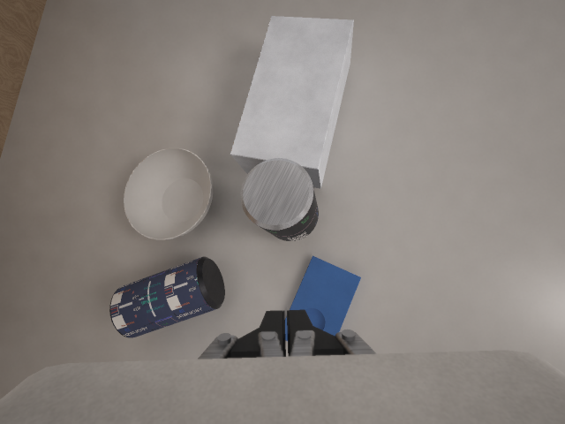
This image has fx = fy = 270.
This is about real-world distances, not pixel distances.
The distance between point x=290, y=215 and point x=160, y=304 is 18.5 cm.
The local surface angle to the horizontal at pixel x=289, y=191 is 0 degrees.
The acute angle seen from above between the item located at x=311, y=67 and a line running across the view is 76 degrees.
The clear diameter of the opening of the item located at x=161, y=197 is 12.6 cm.
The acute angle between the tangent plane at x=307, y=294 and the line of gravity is 90 degrees.
